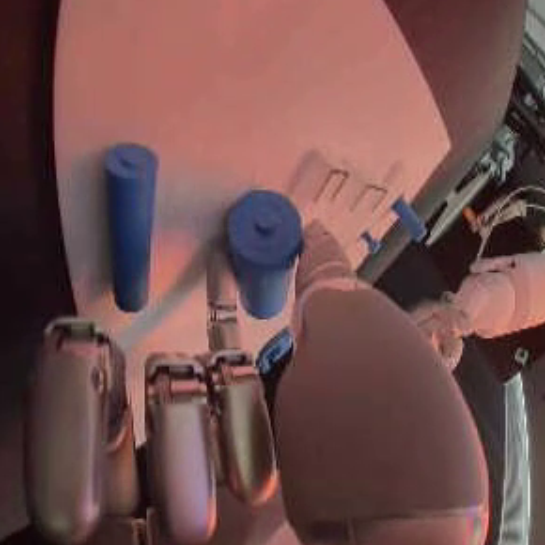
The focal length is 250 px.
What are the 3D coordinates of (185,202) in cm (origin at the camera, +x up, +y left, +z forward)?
(2.3, 3.4, 9.5)

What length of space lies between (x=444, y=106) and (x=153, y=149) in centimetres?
24.5

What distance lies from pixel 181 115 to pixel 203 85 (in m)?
0.010

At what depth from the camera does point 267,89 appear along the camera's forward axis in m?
0.085

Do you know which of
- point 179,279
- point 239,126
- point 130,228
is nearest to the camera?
point 130,228

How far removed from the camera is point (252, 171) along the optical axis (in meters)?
0.109

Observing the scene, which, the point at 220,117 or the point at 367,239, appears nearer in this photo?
the point at 220,117

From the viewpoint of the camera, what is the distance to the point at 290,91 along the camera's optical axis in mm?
92

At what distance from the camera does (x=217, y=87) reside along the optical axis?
0.241ft

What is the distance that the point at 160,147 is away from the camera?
74 millimetres

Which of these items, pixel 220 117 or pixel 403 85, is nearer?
pixel 220 117

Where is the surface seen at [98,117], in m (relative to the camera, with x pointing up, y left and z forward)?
(0.035, 0.045, 0.055)

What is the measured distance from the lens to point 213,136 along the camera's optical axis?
0.085 metres

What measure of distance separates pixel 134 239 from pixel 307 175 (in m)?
0.093

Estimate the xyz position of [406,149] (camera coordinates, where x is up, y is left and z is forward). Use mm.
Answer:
(90, -115, 197)

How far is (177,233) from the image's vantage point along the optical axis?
0.338 ft

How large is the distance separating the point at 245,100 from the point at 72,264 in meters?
0.075

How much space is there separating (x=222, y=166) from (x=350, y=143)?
83mm

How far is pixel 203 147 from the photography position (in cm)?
8.5

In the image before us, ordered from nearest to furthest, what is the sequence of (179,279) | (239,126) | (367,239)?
(239,126) < (179,279) < (367,239)

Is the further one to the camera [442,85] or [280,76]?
[442,85]

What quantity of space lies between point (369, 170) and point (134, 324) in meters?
0.175

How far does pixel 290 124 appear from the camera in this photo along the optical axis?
0.341ft
